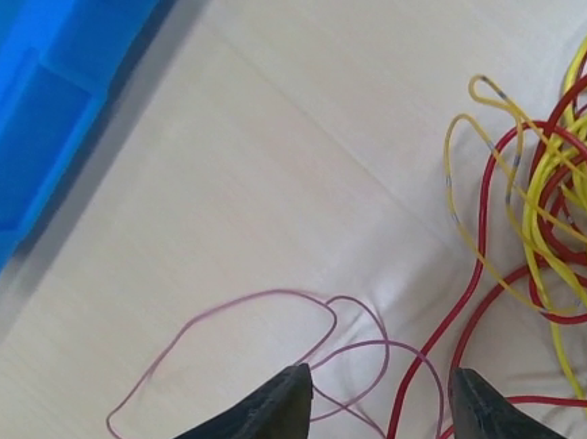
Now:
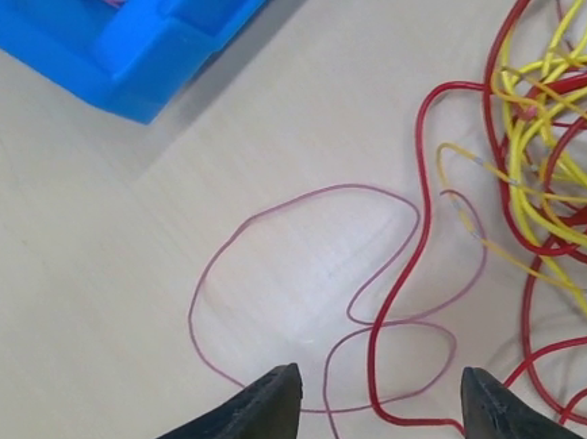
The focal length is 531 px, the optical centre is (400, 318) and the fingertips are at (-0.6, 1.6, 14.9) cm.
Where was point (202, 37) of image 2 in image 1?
[2, 234]
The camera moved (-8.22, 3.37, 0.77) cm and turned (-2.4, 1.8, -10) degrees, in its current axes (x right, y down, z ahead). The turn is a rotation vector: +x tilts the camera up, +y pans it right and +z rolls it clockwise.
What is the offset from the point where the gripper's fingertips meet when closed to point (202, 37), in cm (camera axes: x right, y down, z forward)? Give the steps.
Same point in image 1: (2, 234)
Lens distortion: small
Corrected for the turn = (2, 234) rotated by (2.4, -1.8, 10) degrees = (-5, 137)
Disparity in x = -5 - 202 = -207 px
Pixels from centre = -5 - 400 = -405 px
Depth = (focal length * move right - pixels from centre * move ahead) / disparity = (531 * (-8.22) - (-405) * 0.77) / (-207) = (-4364.82 - (-311.85)) / (-207) = -4052.97 / (-207) = 19.6 cm
Right of the camera: about -7.4 cm
Down from the camera: about -10.5 cm
From the fingertips = (right, down, depth) - fingertips = (-7.4, -10.5, 19.6) - (-0.6, 1.6, 14.9) = (-6.8, -12.1, 4.7) cm
Would the fingertips close on that exact spot? no
